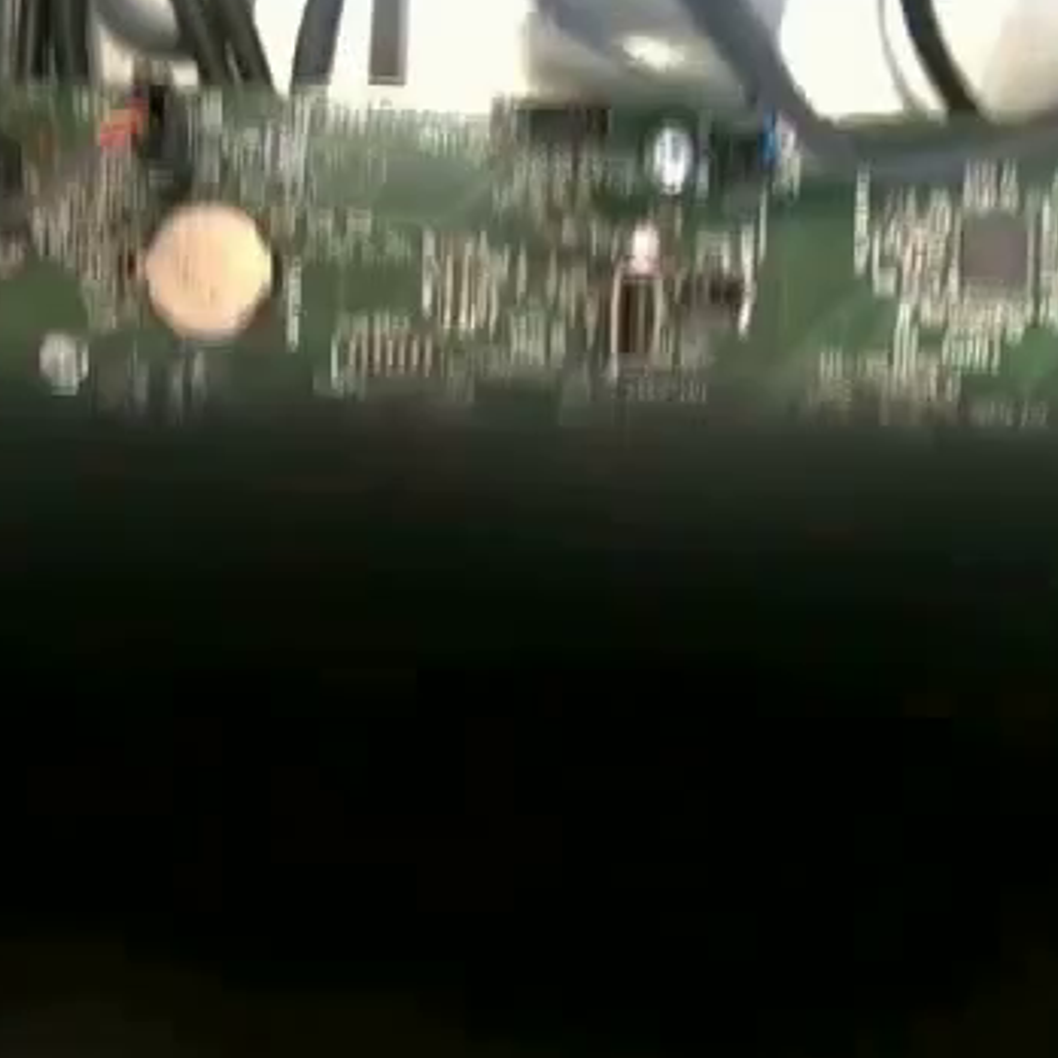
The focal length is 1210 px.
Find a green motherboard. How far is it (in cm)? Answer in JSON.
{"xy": [530, 259], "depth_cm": 19.0}
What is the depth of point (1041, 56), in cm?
19.8
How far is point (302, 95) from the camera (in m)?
0.19
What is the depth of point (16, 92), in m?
0.19
